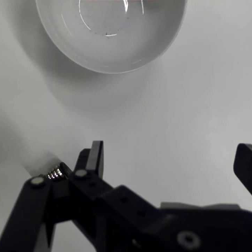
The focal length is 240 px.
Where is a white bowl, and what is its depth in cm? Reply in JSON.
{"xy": [112, 38], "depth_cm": 31.4}
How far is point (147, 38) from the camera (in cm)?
30.2
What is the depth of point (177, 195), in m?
0.432
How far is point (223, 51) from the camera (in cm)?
36.1
